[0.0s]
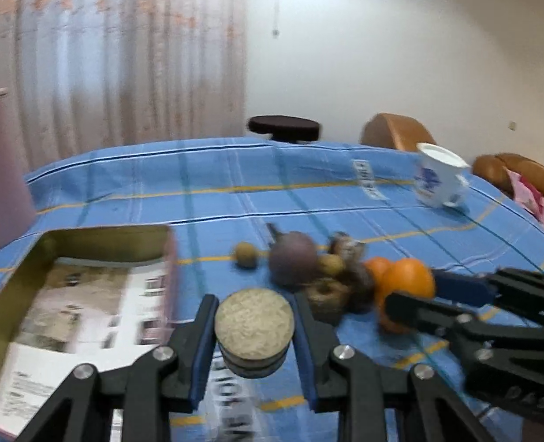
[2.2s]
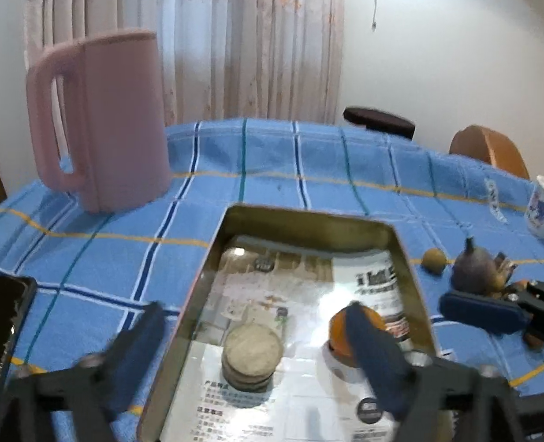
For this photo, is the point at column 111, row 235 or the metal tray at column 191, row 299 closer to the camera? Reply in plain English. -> Looking at the point at column 111, row 235 and the metal tray at column 191, row 299, what sits nearer the lens is the metal tray at column 191, row 299.
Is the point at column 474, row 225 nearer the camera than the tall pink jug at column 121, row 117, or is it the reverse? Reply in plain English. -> Out of the point at column 474, row 225 and the tall pink jug at column 121, row 117, closest to the camera is the tall pink jug at column 121, row 117.
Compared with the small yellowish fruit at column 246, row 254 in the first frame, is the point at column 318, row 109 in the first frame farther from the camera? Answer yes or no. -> Yes.
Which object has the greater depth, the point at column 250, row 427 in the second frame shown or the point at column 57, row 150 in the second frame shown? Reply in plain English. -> Out of the point at column 250, row 427 in the second frame shown and the point at column 57, row 150 in the second frame shown, the one further from the camera is the point at column 57, row 150 in the second frame shown.
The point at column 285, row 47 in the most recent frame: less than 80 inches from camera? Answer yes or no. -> Yes.
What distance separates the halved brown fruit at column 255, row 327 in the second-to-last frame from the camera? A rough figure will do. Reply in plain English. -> The halved brown fruit at column 255, row 327 in the second-to-last frame has a depth from the camera of 4 inches.
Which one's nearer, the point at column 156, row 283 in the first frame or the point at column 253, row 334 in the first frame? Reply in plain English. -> Of the point at column 253, row 334 in the first frame and the point at column 156, row 283 in the first frame, the one nearer the lens is the point at column 253, row 334 in the first frame.
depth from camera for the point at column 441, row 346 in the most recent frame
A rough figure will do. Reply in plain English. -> The point at column 441, row 346 in the most recent frame lies at roughly 7 inches from the camera.
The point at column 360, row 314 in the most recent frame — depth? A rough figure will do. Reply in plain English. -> The camera is separated from the point at column 360, row 314 in the most recent frame by 4 inches.
